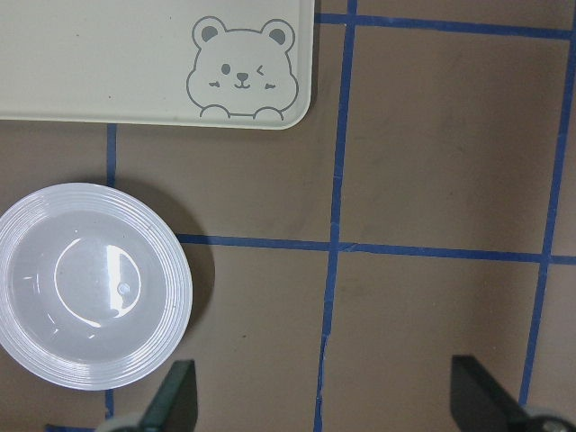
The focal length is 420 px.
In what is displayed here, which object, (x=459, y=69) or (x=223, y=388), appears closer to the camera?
(x=459, y=69)

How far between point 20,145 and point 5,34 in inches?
4.45

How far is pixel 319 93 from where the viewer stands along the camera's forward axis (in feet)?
1.444

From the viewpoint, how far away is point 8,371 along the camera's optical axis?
48.5 cm

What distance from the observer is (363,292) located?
1.553 feet

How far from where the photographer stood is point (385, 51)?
43.5 centimetres

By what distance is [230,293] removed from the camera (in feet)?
1.550

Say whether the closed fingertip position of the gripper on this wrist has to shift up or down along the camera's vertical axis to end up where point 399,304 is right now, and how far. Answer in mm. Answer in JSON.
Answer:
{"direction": "down", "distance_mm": 43}

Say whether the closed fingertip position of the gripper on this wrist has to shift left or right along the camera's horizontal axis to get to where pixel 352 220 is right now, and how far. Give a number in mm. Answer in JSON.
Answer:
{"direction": "right", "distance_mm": 57}

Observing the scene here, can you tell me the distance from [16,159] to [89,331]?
203 mm

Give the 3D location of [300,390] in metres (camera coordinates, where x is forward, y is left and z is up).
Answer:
(0.490, -0.012, -0.204)

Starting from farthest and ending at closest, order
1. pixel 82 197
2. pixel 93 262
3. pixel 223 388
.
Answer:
pixel 223 388
pixel 93 262
pixel 82 197

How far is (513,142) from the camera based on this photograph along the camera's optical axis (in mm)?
450

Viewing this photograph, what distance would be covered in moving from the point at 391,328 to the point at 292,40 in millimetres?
333

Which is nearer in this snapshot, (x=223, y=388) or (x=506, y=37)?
(x=506, y=37)

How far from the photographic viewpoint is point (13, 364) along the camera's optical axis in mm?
484

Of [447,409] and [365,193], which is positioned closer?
[365,193]

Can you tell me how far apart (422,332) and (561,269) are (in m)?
0.171

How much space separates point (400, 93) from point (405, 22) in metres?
0.071

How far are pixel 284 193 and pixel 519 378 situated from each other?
1.153 ft

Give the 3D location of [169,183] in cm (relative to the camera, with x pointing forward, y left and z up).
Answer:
(45.4, 13.0, 3.6)

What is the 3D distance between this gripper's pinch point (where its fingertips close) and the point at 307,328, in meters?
0.327

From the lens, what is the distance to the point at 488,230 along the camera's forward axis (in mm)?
464

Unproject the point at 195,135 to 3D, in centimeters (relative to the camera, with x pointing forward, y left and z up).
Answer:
(44.6, 10.0, 8.6)

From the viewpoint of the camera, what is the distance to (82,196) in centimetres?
42.5

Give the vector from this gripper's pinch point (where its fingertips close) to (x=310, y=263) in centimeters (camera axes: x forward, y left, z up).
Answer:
(30.8, -1.1, 0.5)

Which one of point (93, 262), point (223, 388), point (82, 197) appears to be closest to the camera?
point (82, 197)
